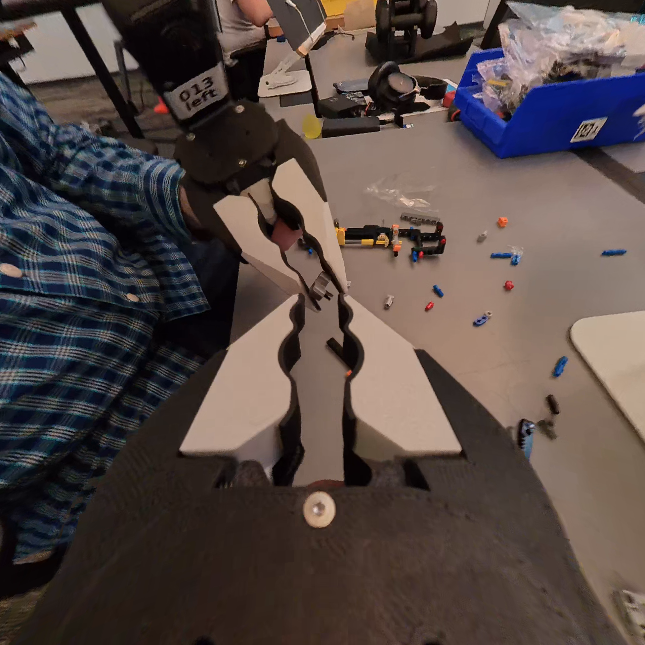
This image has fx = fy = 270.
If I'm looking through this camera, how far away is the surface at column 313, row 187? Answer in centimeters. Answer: 18.8
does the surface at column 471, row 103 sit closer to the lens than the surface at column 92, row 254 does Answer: no
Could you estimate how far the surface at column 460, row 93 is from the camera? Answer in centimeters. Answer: 53.7
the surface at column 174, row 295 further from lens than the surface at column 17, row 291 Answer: yes
